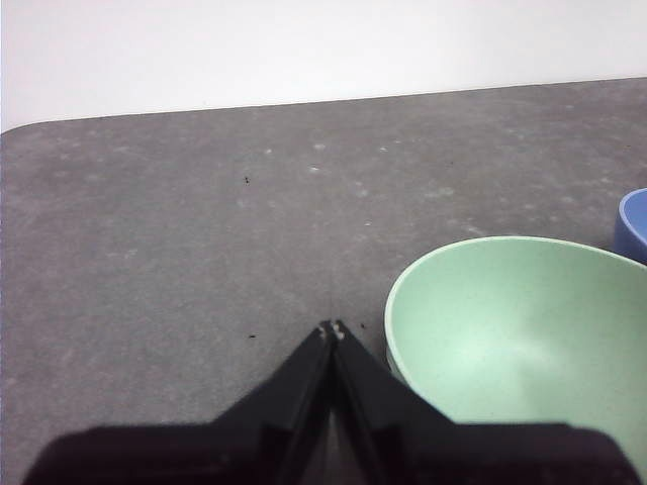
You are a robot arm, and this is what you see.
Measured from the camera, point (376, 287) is 35.0 centimeters away.
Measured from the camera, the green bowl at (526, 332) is 27.0 centimeters away.
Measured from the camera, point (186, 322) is 32.2 centimeters away.
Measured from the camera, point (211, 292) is 35.0 centimeters away.
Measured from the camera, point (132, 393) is 27.2 centimeters away.
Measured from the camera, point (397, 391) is 8.9 centimeters away.
